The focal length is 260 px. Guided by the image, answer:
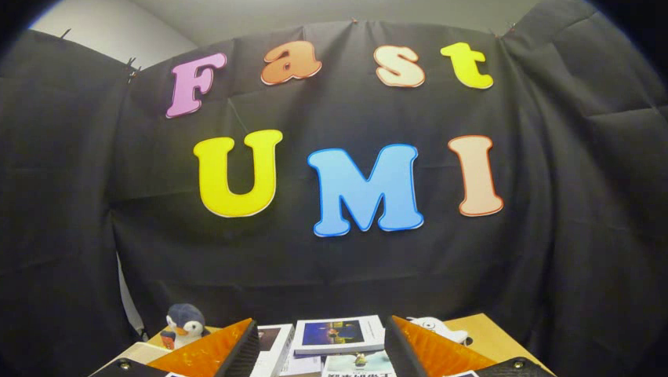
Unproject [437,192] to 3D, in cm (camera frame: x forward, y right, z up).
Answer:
(75.4, 32.1, -0.8)

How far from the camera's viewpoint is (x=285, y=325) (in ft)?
1.920

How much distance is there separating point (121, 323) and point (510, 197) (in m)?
1.675

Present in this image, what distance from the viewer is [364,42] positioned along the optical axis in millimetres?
810

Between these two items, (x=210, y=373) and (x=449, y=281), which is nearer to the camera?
(x=210, y=373)

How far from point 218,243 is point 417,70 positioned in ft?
3.182

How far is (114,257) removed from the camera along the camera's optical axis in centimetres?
79.5

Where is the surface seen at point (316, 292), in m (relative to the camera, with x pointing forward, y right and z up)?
(0.756, -0.055, -0.378)

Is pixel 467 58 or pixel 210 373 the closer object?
pixel 210 373

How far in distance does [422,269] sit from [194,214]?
31.26 inches

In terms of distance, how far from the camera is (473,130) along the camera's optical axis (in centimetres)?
75.8

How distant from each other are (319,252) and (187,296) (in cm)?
56.4

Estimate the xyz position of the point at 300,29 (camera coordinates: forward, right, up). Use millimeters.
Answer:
(835, -122, 736)

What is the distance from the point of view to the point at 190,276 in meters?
0.788

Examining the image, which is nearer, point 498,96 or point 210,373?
point 210,373

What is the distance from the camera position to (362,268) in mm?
752

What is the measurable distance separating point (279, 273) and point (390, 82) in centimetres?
81.3

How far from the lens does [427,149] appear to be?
2.513 ft

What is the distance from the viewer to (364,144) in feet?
2.562

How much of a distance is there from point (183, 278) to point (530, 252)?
127.9cm

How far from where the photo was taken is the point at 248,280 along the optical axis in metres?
0.773
